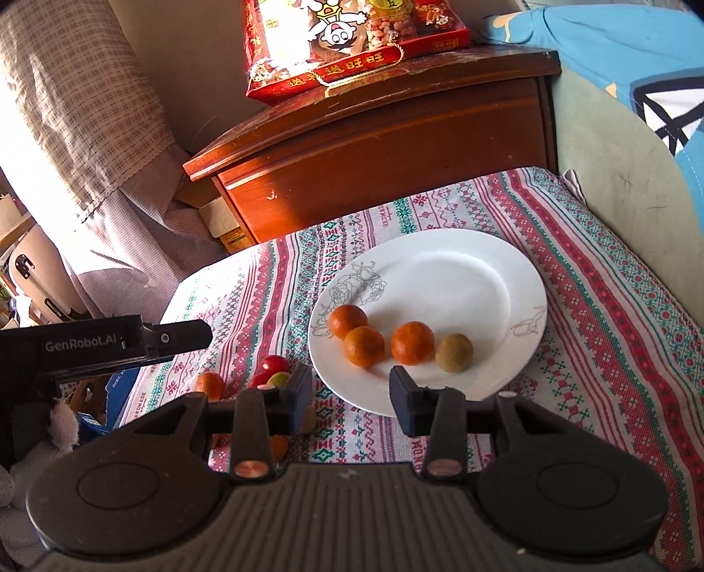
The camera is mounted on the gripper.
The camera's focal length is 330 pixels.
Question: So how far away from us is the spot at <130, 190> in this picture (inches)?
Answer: ~19.1 in

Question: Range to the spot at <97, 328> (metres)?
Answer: ~0.109 m

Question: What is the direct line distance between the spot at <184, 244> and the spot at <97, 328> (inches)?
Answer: ~21.3 in

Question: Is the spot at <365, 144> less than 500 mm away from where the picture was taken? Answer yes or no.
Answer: yes

